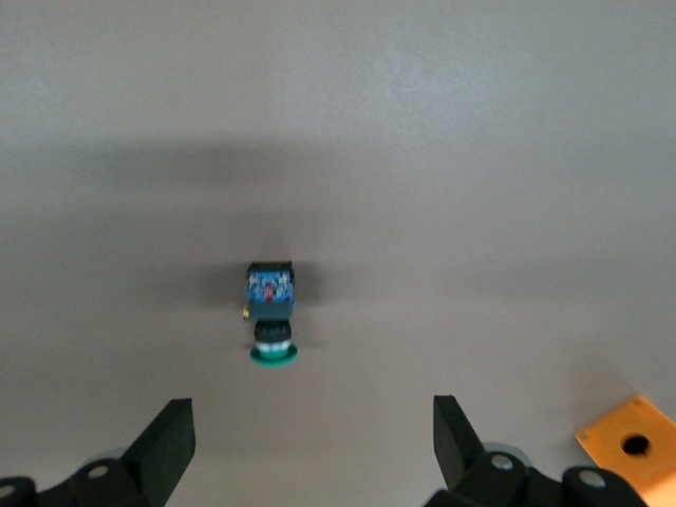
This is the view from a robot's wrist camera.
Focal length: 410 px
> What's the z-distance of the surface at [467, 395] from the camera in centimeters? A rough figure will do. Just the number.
37
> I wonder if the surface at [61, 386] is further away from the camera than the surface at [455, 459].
yes
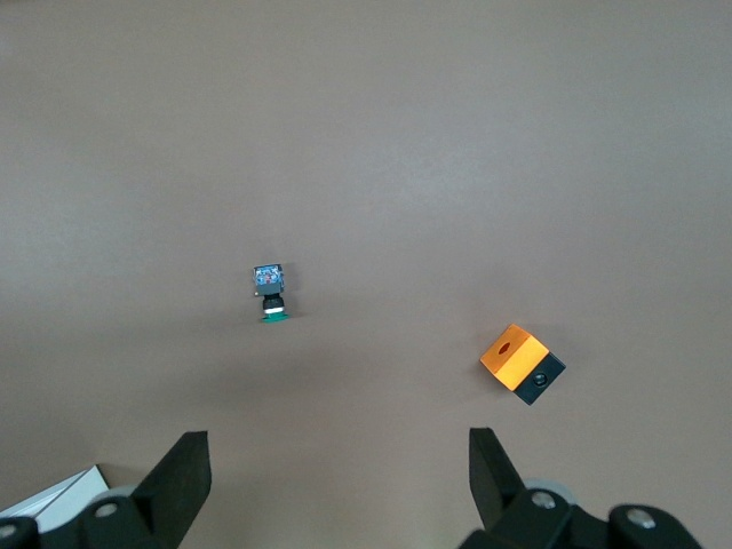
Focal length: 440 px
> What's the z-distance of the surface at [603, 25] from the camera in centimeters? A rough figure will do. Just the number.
60
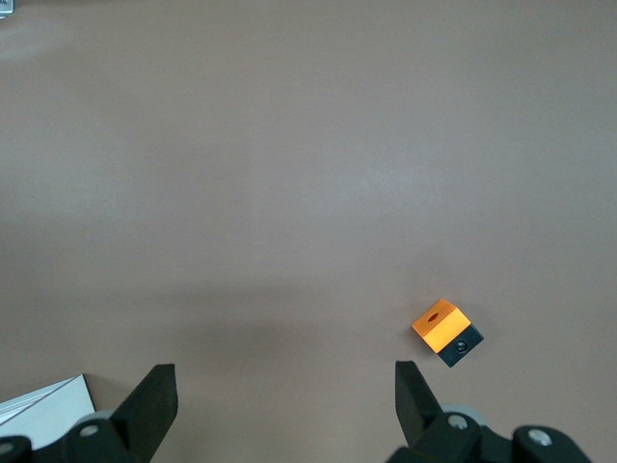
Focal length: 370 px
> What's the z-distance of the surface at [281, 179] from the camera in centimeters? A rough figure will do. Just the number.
64
